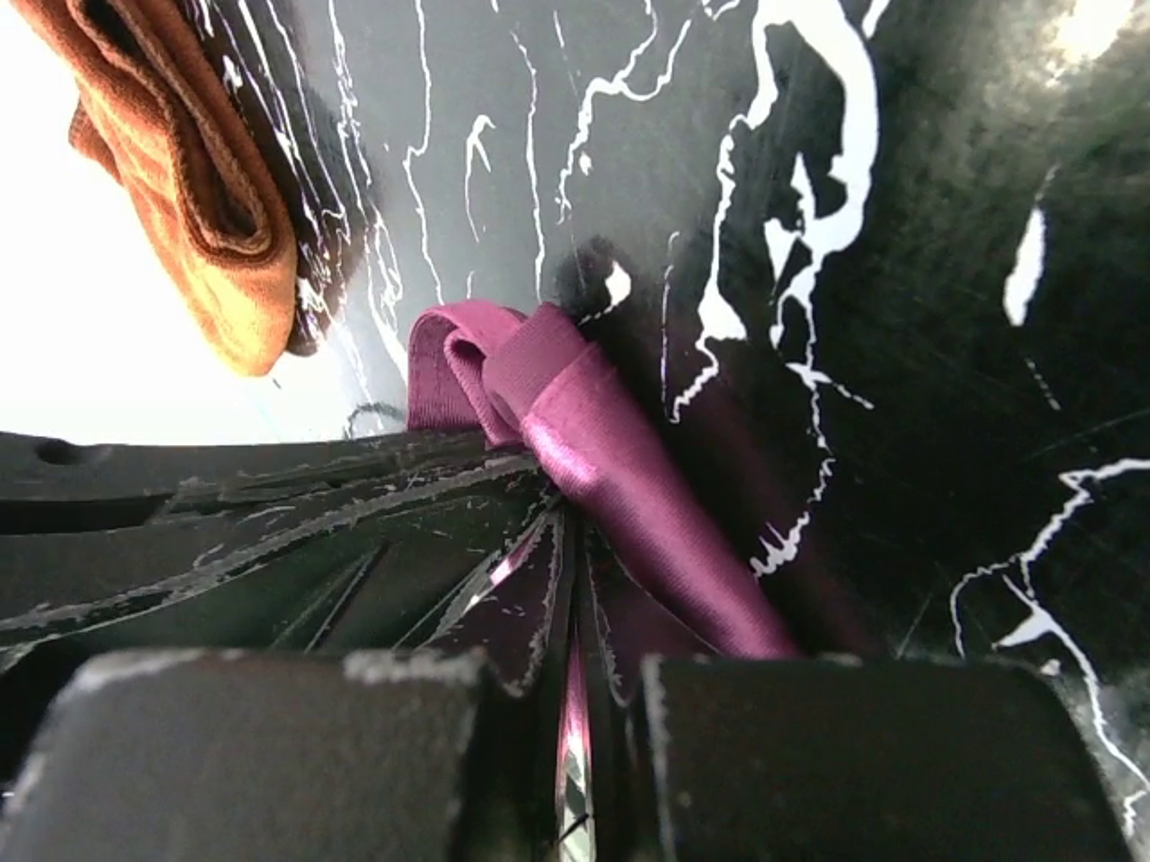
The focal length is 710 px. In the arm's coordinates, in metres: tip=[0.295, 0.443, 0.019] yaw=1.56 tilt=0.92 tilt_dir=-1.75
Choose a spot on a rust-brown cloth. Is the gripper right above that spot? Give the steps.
Rust-brown cloth: at (157, 121)
Going straight down, the gripper lands at: (602, 513)
Gap right in the picture ≈ -0.187 m
Gap up in the picture ≈ 0.043 m
Picture right, in the arm's axes = (cos(yaw), sin(yaw)) = (cos(1.56), sin(1.56)) = (0.011, 1.000)
Picture up, in the arm's axes = (-sin(yaw), cos(yaw)) = (-1.000, 0.011)
Move = gap right * picture right + gap up * picture up = -0.187 * (0.011, 1.000) + 0.043 * (-1.000, 0.011) = (-0.045, -0.187) m
Target = tip + move = (0.295, 0.443) + (-0.045, -0.187) = (0.250, 0.256) m
Distance to move = sqrt((-0.045)^2 + (-0.187)^2) = 0.192 m
Lined up (within 0.02 m)? 0.192 >= 0.02, so no
